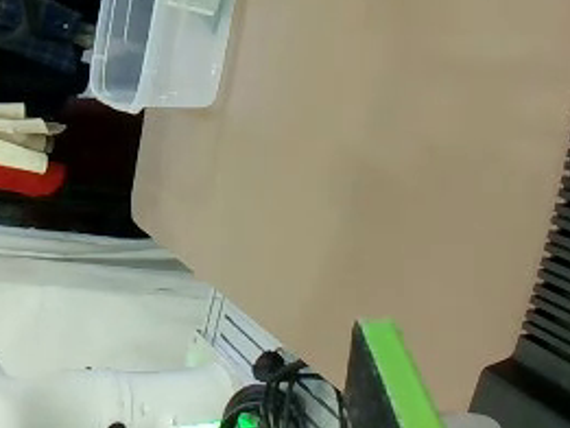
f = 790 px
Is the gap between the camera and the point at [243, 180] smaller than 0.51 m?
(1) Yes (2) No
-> 2
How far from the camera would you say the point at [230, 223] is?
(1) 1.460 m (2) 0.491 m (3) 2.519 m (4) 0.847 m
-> 4
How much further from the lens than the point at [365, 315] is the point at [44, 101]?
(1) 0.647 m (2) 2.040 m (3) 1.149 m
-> 3
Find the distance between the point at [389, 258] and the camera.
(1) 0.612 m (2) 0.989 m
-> 1
